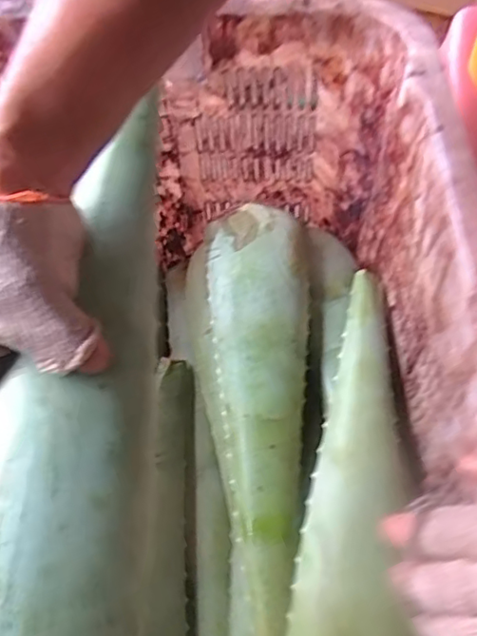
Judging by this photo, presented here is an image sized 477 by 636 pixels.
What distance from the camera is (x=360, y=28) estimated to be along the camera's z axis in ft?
1.677

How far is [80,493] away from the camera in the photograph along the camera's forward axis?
27.2 centimetres

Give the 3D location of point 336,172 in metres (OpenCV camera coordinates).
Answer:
(0.105, -0.152, 0.634)

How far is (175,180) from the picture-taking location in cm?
65.6

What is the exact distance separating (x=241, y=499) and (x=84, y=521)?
0.719ft

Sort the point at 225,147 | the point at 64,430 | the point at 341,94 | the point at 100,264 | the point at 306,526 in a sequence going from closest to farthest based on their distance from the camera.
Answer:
1. the point at 64,430
2. the point at 100,264
3. the point at 306,526
4. the point at 341,94
5. the point at 225,147

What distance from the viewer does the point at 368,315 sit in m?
0.548

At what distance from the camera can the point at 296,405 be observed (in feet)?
1.641

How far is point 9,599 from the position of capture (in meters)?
0.250

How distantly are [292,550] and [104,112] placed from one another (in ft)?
1.077

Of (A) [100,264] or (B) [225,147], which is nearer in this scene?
(A) [100,264]

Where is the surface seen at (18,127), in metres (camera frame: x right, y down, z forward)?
(-0.102, -0.088, 0.293)

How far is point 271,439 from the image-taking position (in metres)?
0.479

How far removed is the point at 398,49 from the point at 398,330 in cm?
23.4

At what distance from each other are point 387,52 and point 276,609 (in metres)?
0.455

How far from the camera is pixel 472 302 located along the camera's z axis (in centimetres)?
34.9

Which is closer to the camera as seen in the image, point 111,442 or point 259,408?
point 111,442

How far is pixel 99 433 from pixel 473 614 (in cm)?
19.2

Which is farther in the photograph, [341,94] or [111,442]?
[341,94]

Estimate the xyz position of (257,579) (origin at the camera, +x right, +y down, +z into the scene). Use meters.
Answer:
(0.014, 0.199, 0.436)

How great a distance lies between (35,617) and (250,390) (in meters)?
0.269

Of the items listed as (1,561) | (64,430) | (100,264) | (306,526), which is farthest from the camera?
(306,526)

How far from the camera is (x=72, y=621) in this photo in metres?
0.251
